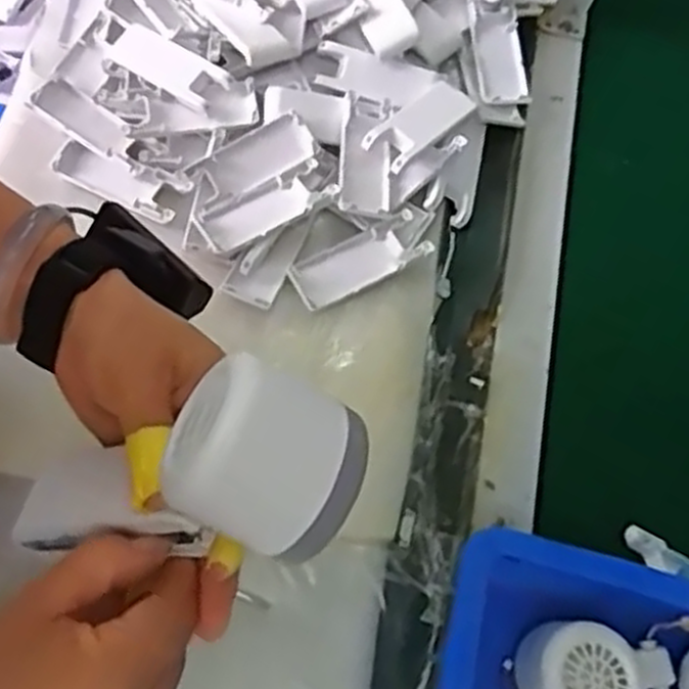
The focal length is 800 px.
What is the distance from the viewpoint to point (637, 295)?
0.809 meters

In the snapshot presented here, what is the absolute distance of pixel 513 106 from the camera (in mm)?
637

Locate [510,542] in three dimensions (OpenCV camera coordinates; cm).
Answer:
(9.1, 10.9, 47.7)

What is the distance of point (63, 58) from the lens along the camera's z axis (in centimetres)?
60.5

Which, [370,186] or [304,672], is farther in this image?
[370,186]

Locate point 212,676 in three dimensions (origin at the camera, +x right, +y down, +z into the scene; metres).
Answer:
(-0.081, 0.197, 0.495)

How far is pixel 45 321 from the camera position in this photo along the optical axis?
1.159ft

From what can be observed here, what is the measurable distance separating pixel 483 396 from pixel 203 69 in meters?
0.319

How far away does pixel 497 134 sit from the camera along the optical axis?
2.093ft

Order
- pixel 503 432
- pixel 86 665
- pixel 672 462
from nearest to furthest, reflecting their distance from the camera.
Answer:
pixel 86 665, pixel 503 432, pixel 672 462

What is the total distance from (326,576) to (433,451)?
0.113 m

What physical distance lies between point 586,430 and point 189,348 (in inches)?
24.69

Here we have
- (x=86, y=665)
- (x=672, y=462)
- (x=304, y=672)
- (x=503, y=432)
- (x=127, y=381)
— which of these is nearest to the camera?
(x=86, y=665)

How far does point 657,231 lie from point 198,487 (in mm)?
626

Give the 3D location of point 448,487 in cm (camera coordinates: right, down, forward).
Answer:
(6.7, 9.3, 55.5)

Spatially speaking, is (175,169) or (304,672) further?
(175,169)

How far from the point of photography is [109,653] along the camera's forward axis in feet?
0.836

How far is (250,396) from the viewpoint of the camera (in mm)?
277

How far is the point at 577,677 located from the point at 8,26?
0.742m

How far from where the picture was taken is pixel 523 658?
49.9 cm

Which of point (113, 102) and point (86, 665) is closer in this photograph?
point (86, 665)

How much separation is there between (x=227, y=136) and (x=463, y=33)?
0.738 feet

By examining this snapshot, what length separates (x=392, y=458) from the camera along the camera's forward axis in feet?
1.796
